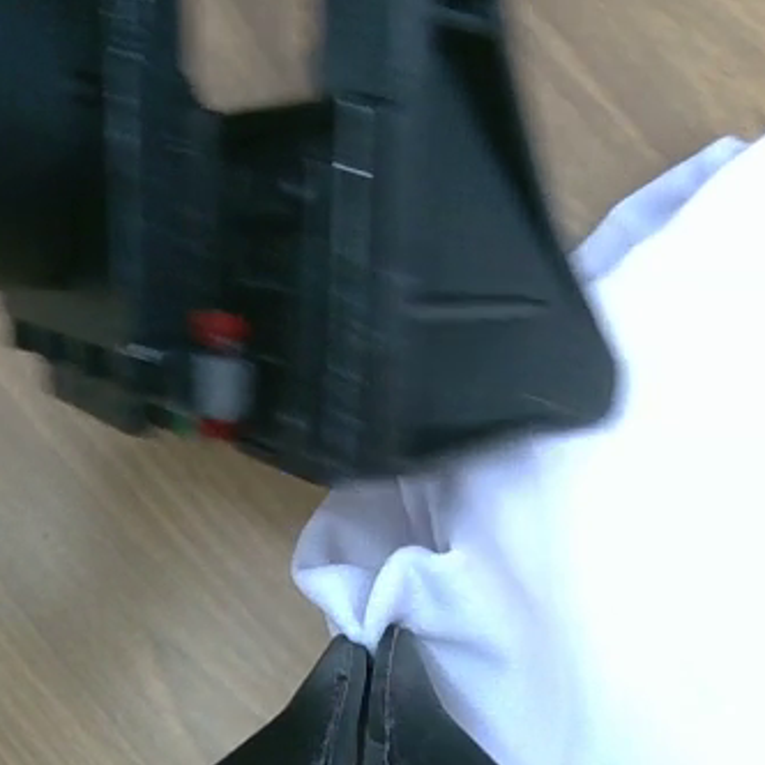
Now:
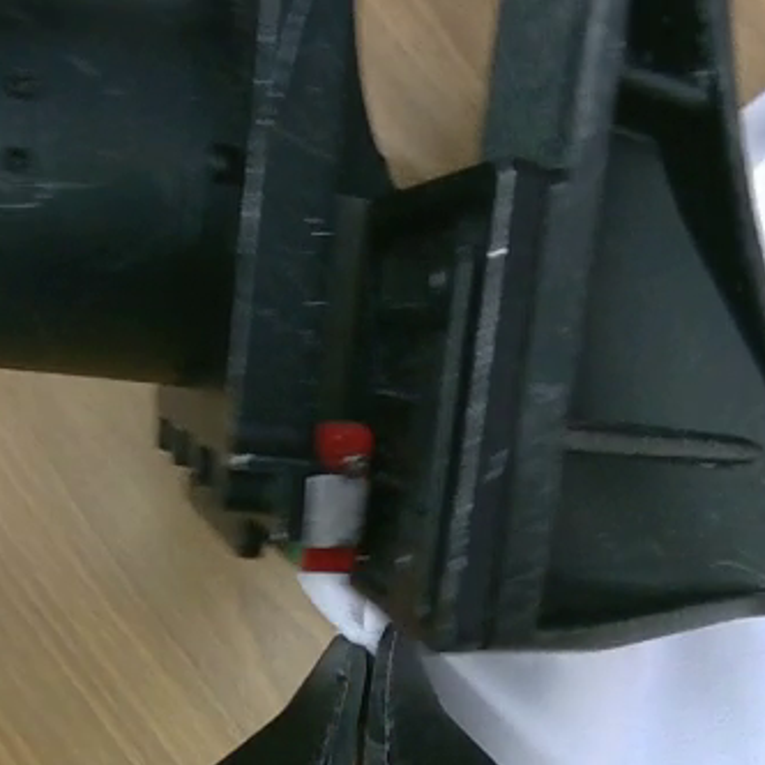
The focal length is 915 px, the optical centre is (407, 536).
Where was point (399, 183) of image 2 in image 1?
hidden
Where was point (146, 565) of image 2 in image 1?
[62, 626]
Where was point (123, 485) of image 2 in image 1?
[37, 549]
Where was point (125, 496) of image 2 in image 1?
[40, 560]
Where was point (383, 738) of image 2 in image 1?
on the gripper
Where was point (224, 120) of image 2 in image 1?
moved
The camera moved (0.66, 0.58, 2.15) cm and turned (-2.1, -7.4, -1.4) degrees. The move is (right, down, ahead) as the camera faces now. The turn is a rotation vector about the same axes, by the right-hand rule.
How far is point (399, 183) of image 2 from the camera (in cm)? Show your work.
In image 1: hidden, so can't triangulate
Estimated depth ≈ 23.2 cm
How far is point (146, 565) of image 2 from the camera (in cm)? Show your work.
In image 1: (62, 626)
Lens distortion: small
Corrected for the turn = (62, 626) rotated by (2.1, 7.4, 1.4) degrees = (191, 583)
Shift in x = 191 - 146 = 45 px
Pixels from centre = 191 - 407 = -216 px
Depth = (focal length × move right - pixels from centre × move ahead) / shift = (915 × 0.66 - (-216) × 2.15) / 45 = (603.9 - (-464.4)) / 45 = 1068.3 / 45 = 23.7 cm
